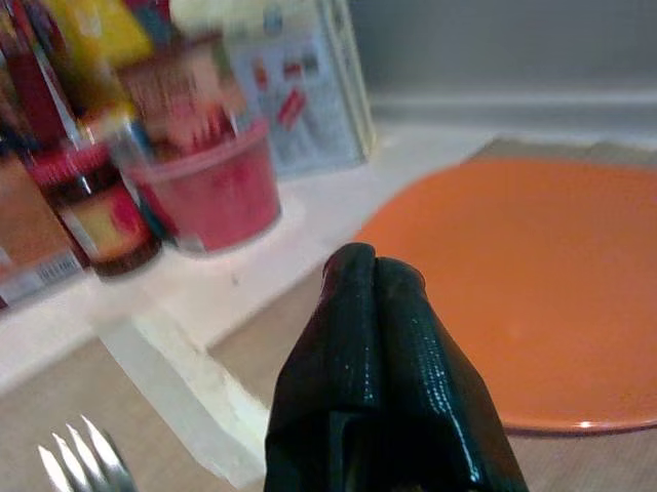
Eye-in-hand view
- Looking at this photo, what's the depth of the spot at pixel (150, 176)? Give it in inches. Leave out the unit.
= 12.3
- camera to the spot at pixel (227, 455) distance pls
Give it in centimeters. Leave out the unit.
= 18.6
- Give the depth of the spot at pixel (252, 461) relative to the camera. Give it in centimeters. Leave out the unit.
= 18.1
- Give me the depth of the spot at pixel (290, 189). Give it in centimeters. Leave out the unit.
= 44.3
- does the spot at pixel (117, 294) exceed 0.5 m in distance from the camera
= nope
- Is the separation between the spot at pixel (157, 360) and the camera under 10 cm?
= nope
